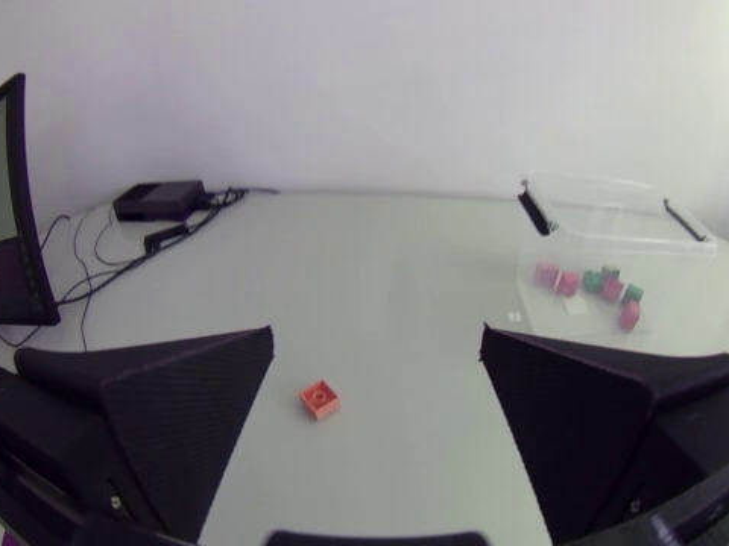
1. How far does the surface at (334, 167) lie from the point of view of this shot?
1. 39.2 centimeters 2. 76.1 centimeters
2
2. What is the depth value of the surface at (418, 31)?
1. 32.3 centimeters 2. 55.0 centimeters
2
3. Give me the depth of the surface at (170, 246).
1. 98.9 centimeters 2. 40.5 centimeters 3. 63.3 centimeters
3
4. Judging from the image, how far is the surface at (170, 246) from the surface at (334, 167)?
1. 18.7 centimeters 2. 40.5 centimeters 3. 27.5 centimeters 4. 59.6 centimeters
2
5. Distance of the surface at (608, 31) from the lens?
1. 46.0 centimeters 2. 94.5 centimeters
1
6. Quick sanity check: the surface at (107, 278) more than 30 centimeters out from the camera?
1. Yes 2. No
1
